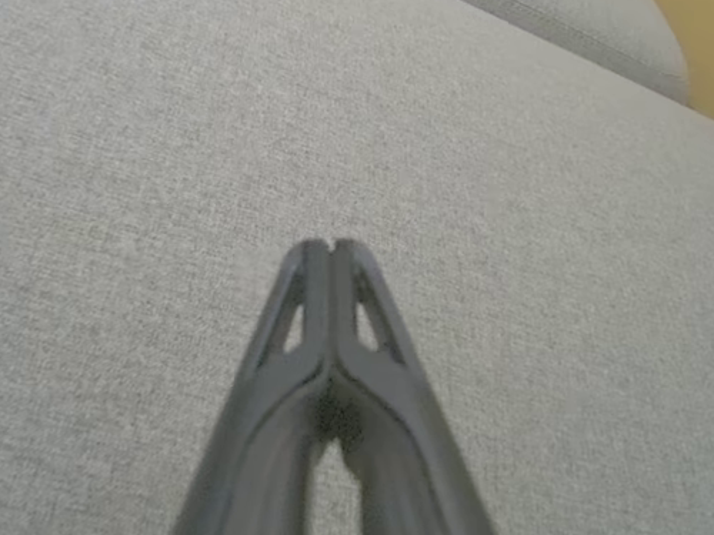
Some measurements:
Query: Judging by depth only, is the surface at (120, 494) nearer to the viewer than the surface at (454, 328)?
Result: Yep
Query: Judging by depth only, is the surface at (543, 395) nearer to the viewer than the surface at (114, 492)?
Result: Nope
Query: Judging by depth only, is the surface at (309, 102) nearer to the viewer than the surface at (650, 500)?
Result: Nope
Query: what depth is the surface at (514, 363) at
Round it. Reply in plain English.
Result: 10 inches, roughly.
